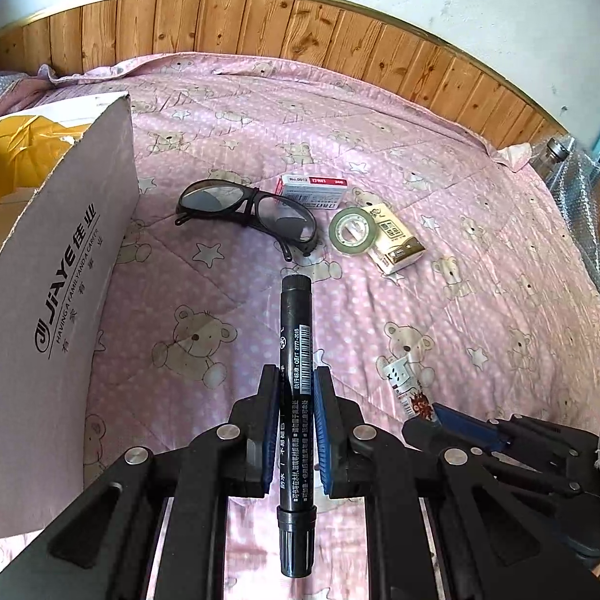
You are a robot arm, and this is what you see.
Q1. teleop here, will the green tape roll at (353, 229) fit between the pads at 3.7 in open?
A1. yes

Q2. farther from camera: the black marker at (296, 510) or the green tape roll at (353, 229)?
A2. the green tape roll

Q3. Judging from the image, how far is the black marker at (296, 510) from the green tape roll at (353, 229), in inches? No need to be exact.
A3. 10 in

